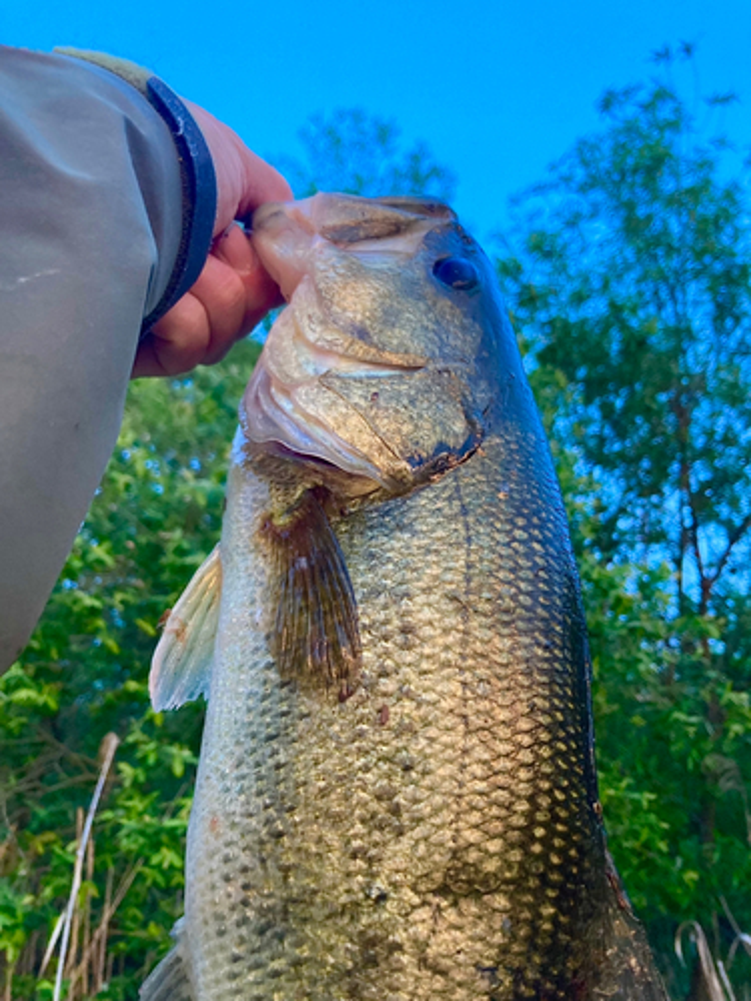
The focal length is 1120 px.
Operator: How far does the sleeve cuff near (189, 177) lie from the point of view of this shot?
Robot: 0.453m
